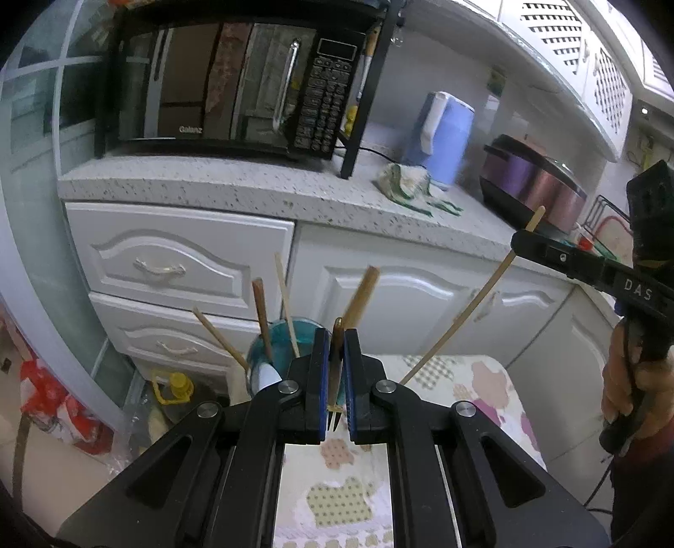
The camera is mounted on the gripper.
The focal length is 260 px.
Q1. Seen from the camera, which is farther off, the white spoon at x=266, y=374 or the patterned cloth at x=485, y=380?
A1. The patterned cloth

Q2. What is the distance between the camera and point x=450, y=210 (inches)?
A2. 17.9 inches

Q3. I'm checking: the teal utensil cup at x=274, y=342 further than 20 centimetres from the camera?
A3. Yes

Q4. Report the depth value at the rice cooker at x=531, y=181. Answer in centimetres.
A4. 50.5 centimetres

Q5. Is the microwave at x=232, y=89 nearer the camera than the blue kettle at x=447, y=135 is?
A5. Yes

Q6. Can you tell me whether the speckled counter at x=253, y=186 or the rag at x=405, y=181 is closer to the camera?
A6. The speckled counter

